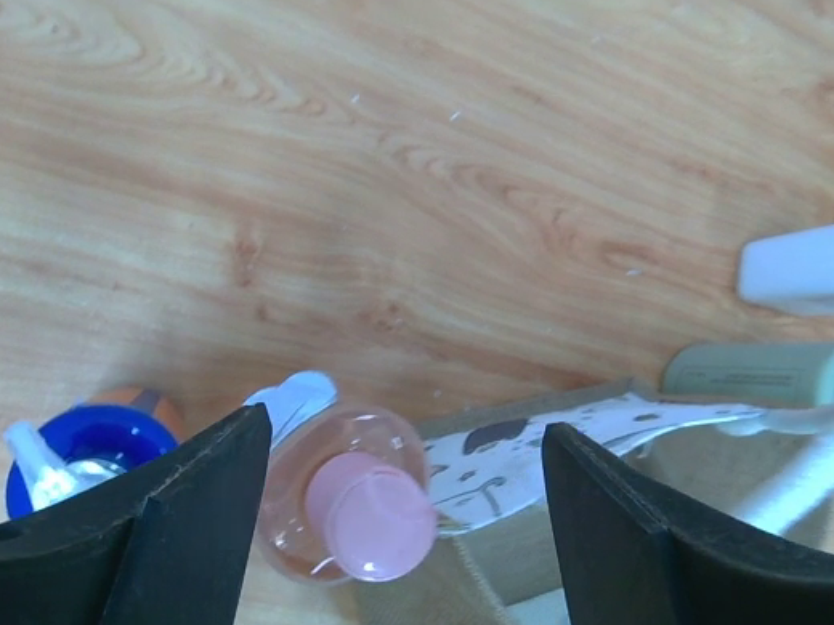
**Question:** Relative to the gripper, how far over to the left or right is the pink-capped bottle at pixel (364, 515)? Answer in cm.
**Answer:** left by 1.0 cm

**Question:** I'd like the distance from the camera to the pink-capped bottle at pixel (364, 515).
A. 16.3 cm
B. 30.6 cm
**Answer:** A

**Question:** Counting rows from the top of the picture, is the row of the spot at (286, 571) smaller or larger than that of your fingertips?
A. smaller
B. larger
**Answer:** B

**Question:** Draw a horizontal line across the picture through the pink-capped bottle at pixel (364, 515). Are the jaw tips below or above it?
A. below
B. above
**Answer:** B

